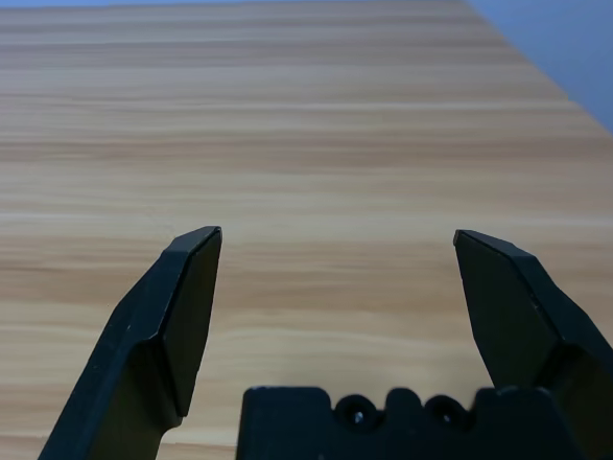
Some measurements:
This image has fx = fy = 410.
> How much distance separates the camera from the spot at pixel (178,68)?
Roughly 520 mm.
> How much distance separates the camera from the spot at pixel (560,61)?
Roughly 626 mm.
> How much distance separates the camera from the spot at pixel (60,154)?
Roughly 420 mm.
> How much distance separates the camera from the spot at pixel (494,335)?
Roughly 104 mm.
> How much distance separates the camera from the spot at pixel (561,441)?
Roughly 57 mm.
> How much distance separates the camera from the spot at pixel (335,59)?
Roughly 511 mm.
